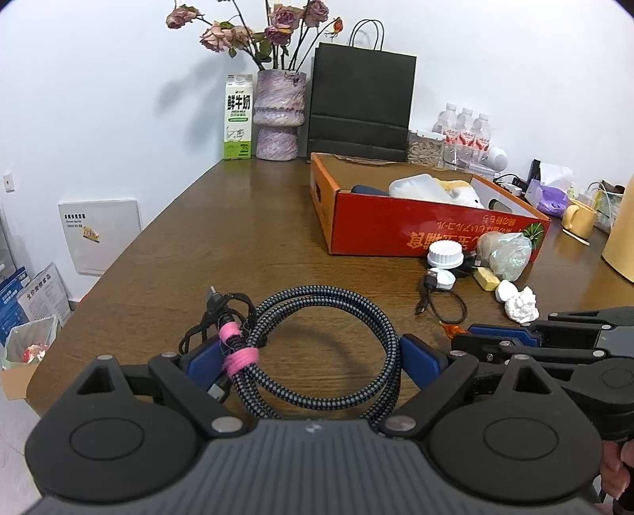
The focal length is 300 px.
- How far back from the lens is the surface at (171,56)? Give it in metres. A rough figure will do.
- Roughly 0.66 metres.
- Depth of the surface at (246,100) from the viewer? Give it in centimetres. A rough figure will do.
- Roughly 67 centimetres.
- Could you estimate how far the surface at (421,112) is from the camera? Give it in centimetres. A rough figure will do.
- Roughly 78 centimetres.
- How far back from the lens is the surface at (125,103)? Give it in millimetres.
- Roughly 716 millimetres.
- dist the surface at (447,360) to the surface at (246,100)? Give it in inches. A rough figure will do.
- Roughly 30 inches.
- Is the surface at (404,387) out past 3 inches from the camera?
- Yes.
